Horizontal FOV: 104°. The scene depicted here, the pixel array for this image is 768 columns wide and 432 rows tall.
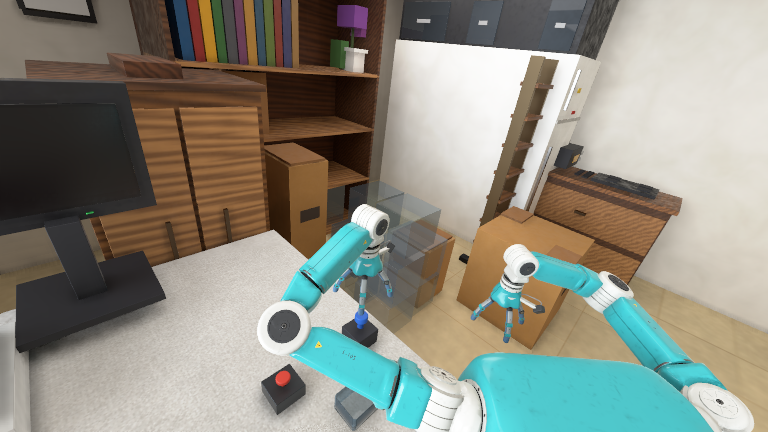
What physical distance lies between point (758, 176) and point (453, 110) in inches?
101.18

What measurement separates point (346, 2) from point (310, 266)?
3.125 m

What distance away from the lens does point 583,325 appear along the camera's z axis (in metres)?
2.516

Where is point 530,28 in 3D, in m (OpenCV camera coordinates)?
(1.235, -1.581, 2.563)

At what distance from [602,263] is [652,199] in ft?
2.322

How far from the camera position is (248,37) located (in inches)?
81.94

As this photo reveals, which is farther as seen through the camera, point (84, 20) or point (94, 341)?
point (84, 20)

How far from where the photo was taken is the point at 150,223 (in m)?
1.375

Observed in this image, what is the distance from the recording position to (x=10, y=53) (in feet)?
6.273

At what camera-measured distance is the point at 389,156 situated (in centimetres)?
402.6

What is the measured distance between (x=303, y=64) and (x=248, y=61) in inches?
36.34

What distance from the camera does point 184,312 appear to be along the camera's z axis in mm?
1216

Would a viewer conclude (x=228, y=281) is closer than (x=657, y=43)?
Yes

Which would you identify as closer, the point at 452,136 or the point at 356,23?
the point at 356,23

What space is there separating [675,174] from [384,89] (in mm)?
3346

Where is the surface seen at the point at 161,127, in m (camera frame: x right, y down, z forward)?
(-0.923, -0.367, 1.261)

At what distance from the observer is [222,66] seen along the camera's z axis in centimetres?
194.7

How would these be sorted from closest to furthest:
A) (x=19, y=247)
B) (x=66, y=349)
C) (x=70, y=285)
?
(x=66, y=349) < (x=70, y=285) < (x=19, y=247)

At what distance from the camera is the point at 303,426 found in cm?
90.2

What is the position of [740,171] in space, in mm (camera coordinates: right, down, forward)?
(2998, -374, 2557)

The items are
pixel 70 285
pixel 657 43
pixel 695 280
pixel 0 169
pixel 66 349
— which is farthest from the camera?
pixel 695 280

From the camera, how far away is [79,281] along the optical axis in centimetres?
106.6

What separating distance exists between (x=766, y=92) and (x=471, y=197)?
92.73 inches
